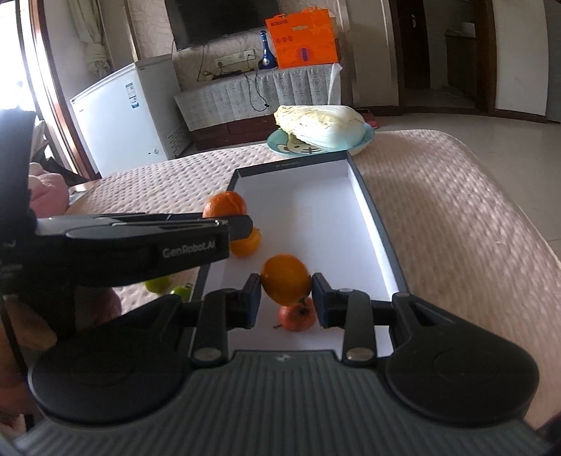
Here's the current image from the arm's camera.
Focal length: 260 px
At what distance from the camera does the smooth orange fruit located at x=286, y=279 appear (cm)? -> 13.2 centimeters or so.
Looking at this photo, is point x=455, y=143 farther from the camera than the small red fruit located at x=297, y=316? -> yes
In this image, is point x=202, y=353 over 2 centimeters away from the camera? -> yes
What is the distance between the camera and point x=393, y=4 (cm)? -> The camera is 138.0 centimeters from point x=393, y=4.
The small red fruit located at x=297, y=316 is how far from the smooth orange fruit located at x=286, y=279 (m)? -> Close to 0.074 meters.
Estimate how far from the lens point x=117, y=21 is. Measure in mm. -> Somewhere near 1574 millimeters.
